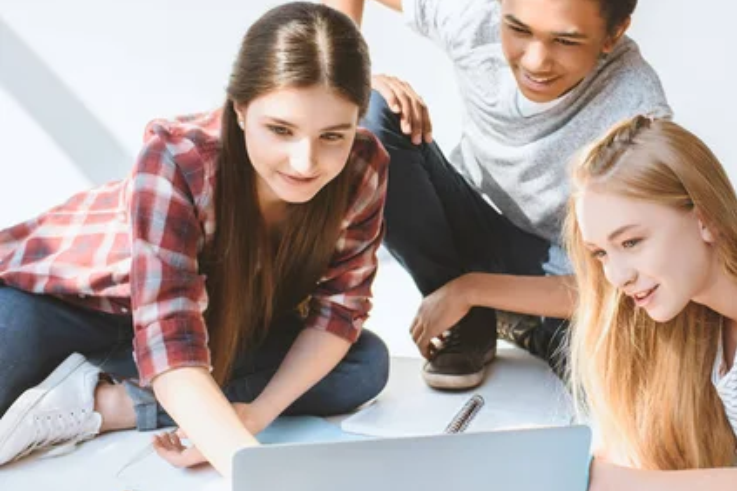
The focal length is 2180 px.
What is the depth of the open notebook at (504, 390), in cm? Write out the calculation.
Endpoints: (341, 421), (572, 405)
Actual size: about 33.0 cm
Size in the image = sqrt((572 - 341)^2 + (421 - 405)^2) = 232 px
Depth = focal length * actual size / size in the image = 2180 * 33.0 / 232 = 310.1 cm
